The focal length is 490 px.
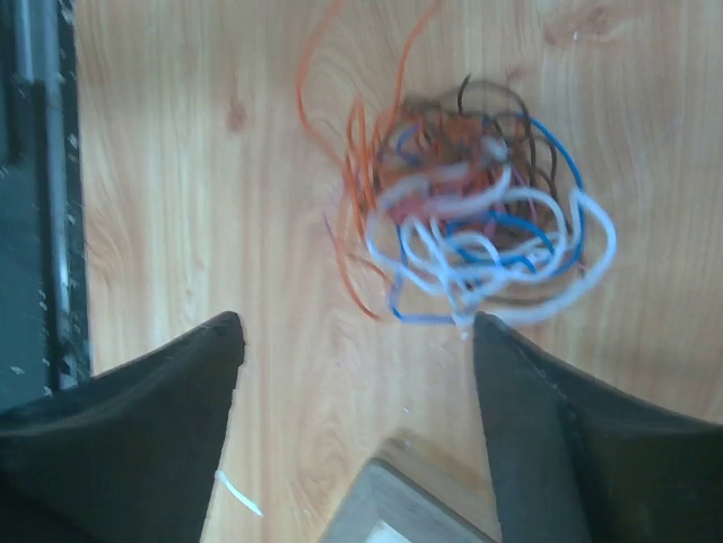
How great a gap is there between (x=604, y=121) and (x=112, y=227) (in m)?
0.271

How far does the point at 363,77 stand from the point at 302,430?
0.181m

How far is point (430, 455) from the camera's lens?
23.2 cm

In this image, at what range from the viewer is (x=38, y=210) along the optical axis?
315 millimetres

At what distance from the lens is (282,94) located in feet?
0.804

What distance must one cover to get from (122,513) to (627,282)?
0.625 feet

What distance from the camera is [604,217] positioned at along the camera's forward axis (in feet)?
0.643

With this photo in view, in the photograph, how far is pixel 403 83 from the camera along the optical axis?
222 mm

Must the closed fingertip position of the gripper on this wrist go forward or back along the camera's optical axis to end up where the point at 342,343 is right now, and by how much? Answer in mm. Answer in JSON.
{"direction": "forward", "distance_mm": 95}

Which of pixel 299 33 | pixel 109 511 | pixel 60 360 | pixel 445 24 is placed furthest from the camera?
pixel 60 360

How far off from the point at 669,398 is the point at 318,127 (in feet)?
0.645

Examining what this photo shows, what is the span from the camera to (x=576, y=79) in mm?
196

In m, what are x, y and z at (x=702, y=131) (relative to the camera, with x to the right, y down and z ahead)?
(0.131, -0.053, 0.181)

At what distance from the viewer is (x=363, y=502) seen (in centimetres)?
22.0

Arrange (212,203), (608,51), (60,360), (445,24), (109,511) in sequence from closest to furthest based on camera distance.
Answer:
(109,511) < (608,51) < (445,24) < (212,203) < (60,360)

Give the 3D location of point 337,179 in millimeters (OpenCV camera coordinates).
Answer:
(-12, -45, 238)

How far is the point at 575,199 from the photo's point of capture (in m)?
0.200

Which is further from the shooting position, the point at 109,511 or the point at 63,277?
the point at 63,277

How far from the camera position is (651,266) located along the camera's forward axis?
0.628 feet

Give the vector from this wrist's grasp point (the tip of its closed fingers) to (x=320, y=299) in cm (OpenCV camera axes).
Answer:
(-1.8, -0.3, 9.8)

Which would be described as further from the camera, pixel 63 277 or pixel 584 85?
pixel 63 277

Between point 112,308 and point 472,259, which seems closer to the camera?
point 472,259

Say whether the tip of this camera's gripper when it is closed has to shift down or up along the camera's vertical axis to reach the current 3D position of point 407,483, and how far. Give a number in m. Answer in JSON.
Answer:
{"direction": "down", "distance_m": 0.076}

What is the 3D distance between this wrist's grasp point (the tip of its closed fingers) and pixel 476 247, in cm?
7.8

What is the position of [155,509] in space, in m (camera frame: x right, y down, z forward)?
(-0.039, 0.046, 0.093)

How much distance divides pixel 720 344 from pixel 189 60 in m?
0.286

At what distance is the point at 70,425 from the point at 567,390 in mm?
79
